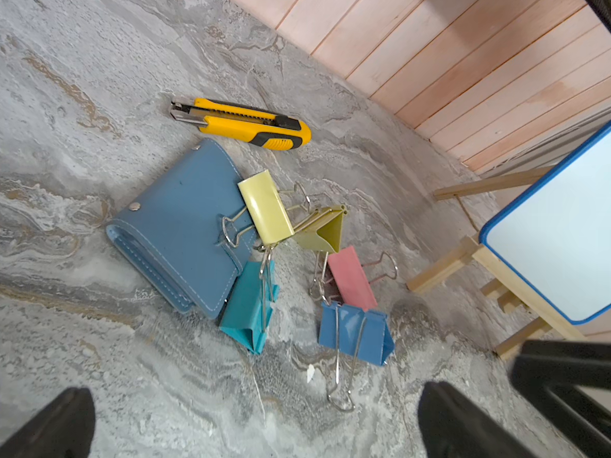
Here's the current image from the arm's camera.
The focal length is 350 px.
### Is the gripper's right side, from the camera's view, the side facing the wallet at (167, 234)?
1: no 2: yes
1

### Would telling the robot to swing its gripper rightward in the camera frame send it toward it or away from it, with respect to the wallet at (167, 234)?
1: toward it 2: away from it
2

### In standard image coordinates, where y grows downward, which of the teal folded-metal binder clip at (243, 320) or the wallet at (167, 234) has the larger y value?
1: the wallet 2: the teal folded-metal binder clip
2

